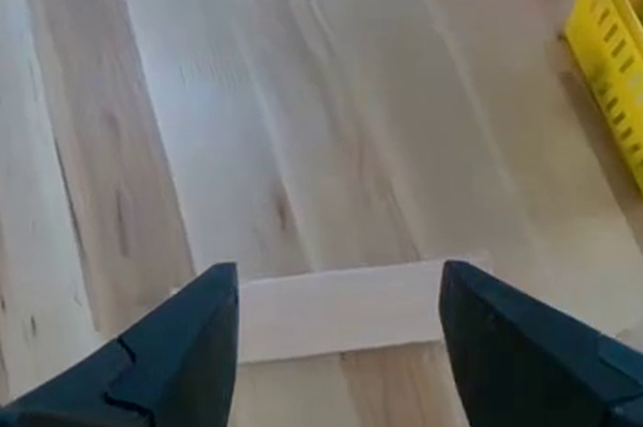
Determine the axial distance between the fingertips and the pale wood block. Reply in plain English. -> The gripper's remaining advance to be level with the pale wood block is 10.9cm.
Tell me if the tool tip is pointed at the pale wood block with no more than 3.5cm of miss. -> No.
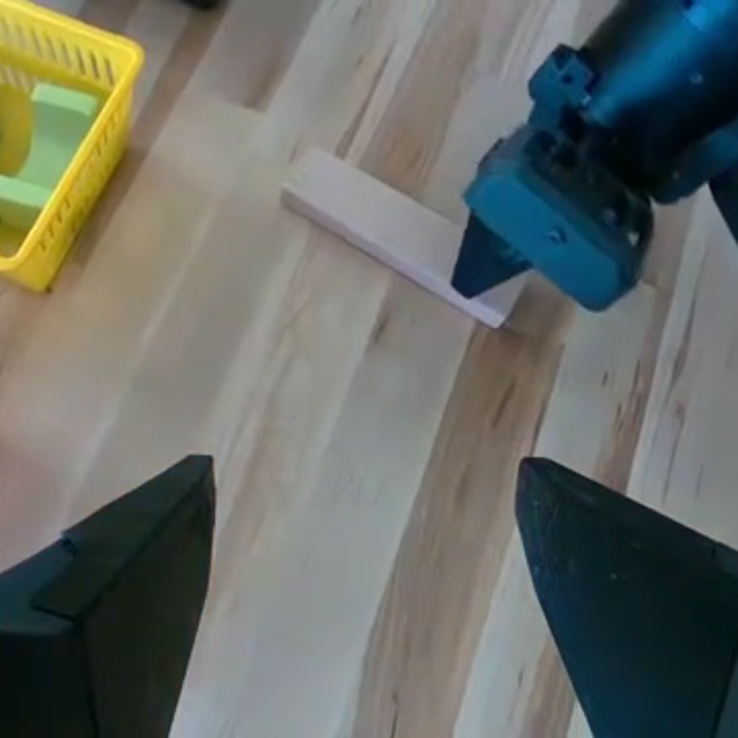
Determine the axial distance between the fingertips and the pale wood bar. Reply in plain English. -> The gripper's remaining advance to be level with the pale wood bar is 22.1cm.
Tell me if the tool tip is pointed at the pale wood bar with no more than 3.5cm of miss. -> Yes.
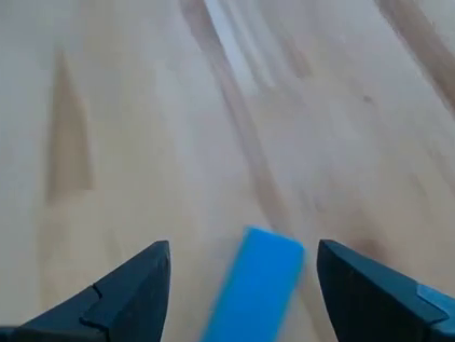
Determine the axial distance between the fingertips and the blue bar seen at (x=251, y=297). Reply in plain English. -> The gripper's remaining advance to be level with the blue bar seen at (x=251, y=297) is 1.9cm.
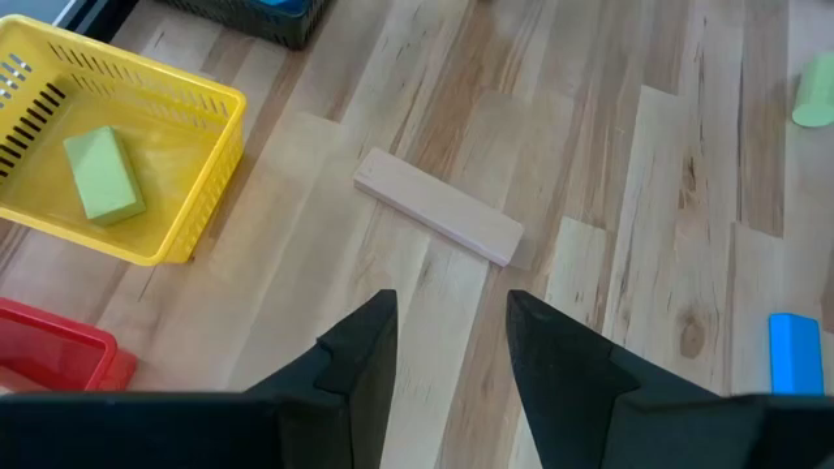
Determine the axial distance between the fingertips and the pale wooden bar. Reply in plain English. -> The gripper's remaining advance to be level with the pale wooden bar is 17.9cm.
